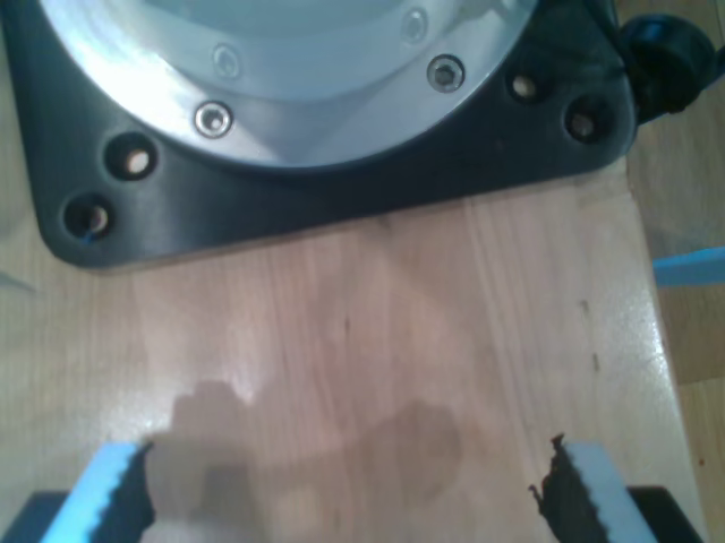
From the lens, the black base plate seen at (340, 170) is about 0.155 m away.
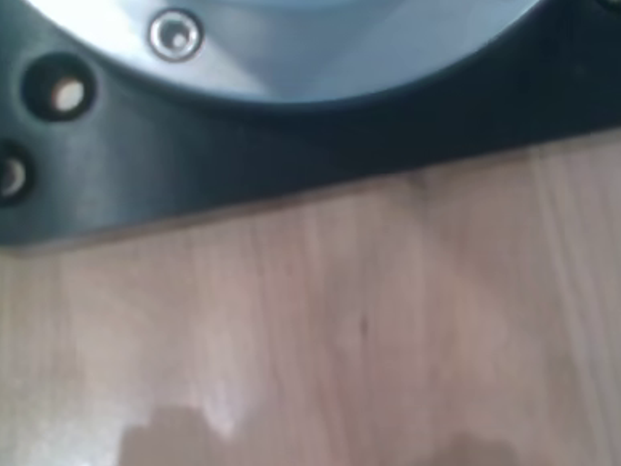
From the lens, the round silver flange seen at (308, 10) is about 0.131 m away.
